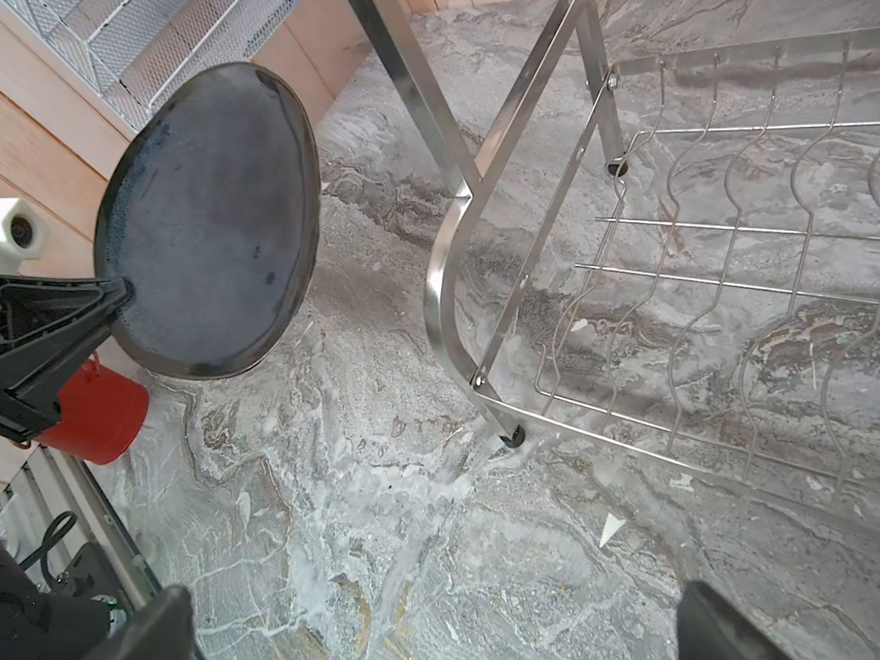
is the black plate at pixel (208, 217) left of the jaws
Yes
How much space is there between your fingertips and the dish rack at pixel (864, 313)? (in inches) No need to be exact. Spell it out.
Twelve inches
Which one, up or down in the camera frame, makes the tool point straight at the black plate at pixel (208, 217)?
Up
